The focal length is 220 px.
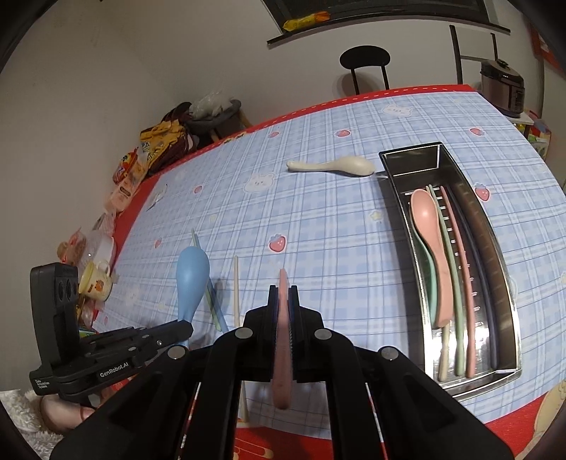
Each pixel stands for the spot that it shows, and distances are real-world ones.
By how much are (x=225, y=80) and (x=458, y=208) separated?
1325 mm

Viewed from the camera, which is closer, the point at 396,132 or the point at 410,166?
the point at 410,166

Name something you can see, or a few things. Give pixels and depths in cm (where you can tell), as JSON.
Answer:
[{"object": "cream spoon", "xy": [333, 165], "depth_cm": 31.5}, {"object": "pink chopstick", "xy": [284, 339]}, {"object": "steel tray", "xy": [484, 236]}, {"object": "pink spoon", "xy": [430, 241], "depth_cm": 17.9}]

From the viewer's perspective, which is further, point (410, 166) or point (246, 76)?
point (246, 76)

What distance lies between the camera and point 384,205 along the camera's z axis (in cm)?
25.2

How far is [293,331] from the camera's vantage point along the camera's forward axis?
3.33 inches

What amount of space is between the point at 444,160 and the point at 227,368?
310 mm

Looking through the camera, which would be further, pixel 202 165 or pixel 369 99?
pixel 202 165

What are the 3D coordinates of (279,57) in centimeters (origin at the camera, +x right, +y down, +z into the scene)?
(-0.9, -96.3, 88.9)

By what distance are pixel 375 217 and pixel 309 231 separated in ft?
0.289

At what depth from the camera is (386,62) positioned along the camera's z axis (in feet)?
2.169

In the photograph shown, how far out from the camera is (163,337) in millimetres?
161

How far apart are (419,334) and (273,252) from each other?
20.2cm

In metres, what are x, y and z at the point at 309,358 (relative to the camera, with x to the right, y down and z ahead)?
(0.010, 0.046, 0.071)

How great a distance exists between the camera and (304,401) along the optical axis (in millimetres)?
168

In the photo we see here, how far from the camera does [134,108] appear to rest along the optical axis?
88.1 cm

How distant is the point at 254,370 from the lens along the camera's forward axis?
6.7cm

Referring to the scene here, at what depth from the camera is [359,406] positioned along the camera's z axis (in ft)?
0.144
